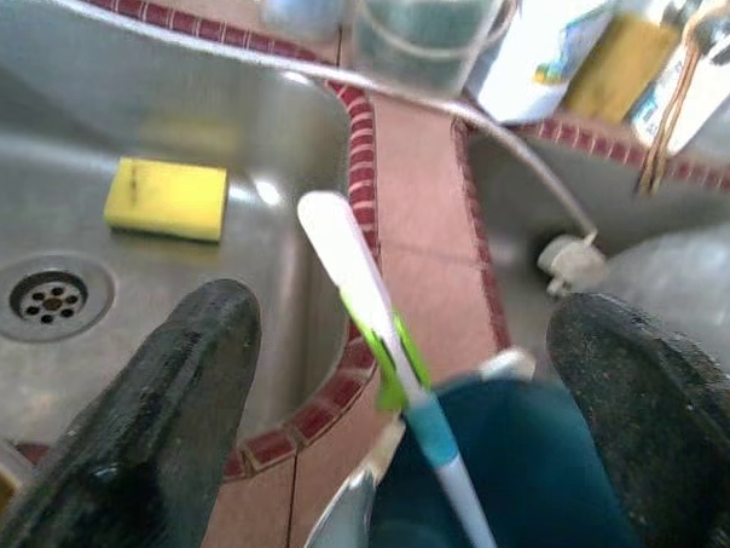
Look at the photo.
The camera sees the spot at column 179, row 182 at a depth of 0.438m.
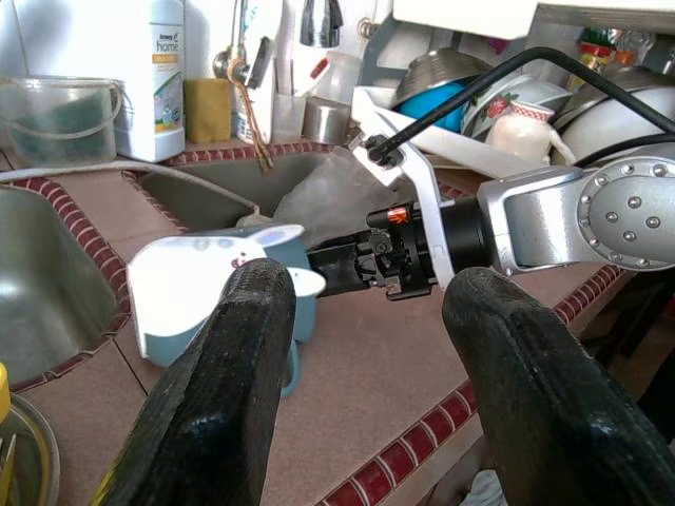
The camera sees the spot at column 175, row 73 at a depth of 0.529m.
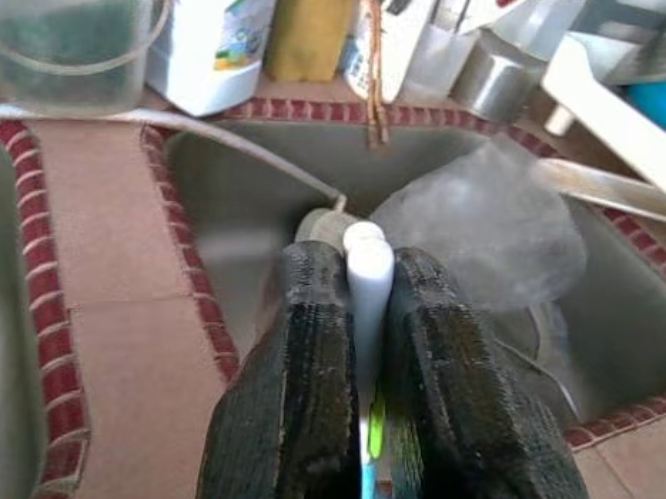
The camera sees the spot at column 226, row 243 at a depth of 0.548m.
